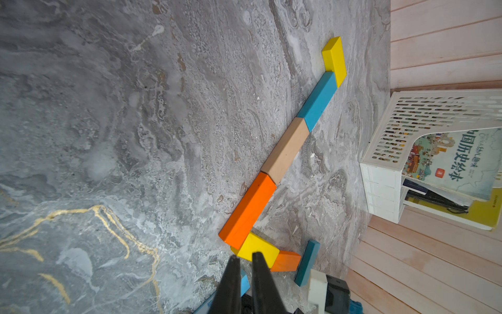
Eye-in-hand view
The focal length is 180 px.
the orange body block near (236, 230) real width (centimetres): 3.0
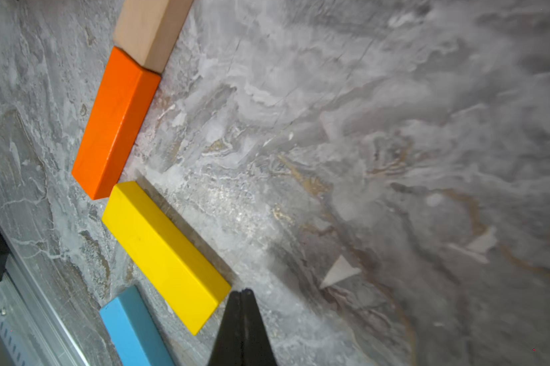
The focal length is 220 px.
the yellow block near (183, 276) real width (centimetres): 3.2
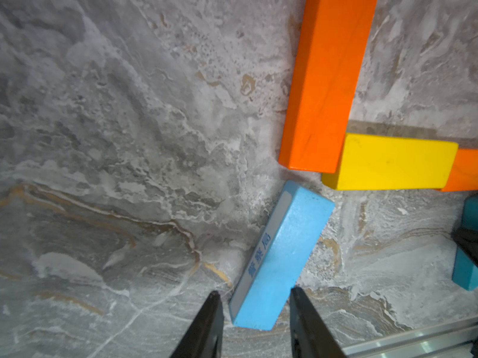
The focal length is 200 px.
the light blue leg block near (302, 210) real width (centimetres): 3.1
